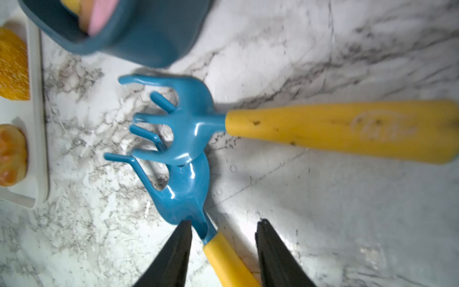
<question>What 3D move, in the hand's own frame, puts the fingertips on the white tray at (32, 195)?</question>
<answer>Left by 34 centimeters / down by 12 centimeters / forward by 15 centimeters.</answer>
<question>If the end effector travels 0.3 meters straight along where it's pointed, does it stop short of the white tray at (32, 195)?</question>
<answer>No.</answer>
